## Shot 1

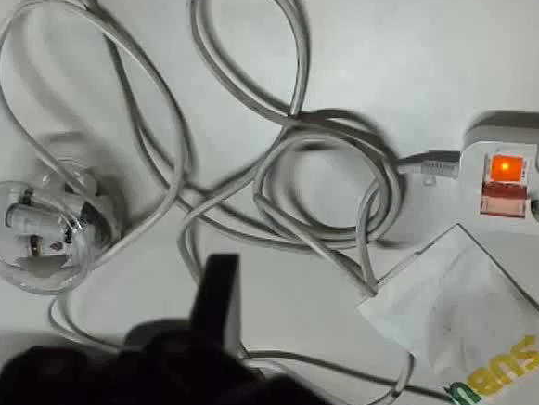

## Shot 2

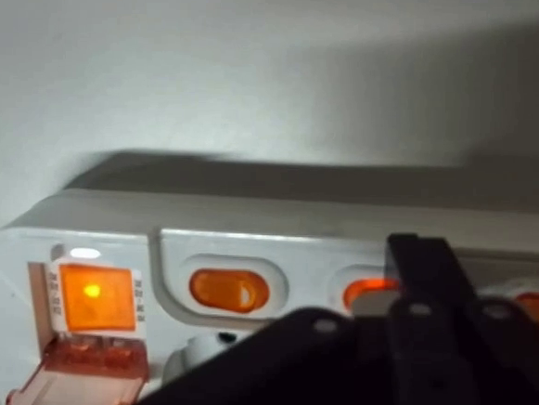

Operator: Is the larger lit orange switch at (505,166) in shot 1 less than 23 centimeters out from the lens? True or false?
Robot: false
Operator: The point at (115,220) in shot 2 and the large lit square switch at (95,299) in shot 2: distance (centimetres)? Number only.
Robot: 2.3
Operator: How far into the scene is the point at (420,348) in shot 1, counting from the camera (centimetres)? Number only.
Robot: 63.1
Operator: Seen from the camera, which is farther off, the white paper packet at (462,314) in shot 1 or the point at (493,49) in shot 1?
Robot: white paper packet at (462,314) in shot 1
